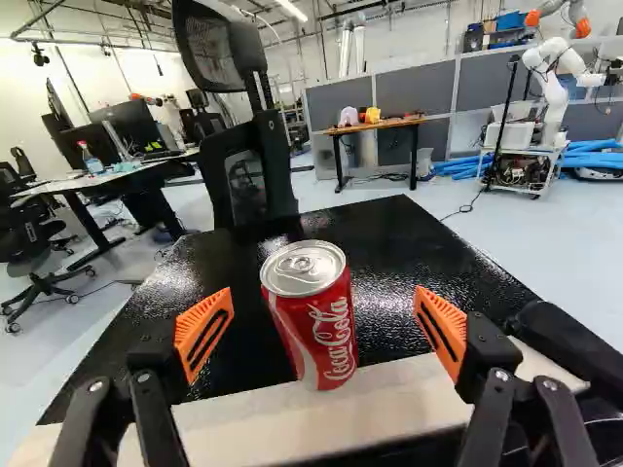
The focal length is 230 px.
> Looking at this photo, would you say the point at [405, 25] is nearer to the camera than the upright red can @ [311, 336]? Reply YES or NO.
NO
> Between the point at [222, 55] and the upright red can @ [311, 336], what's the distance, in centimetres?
74.7 cm
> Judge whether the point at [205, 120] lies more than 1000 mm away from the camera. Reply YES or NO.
YES
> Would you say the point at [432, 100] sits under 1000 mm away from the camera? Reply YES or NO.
NO
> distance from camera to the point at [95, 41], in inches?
188.8 in
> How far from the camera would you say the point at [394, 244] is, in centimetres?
33.8 cm
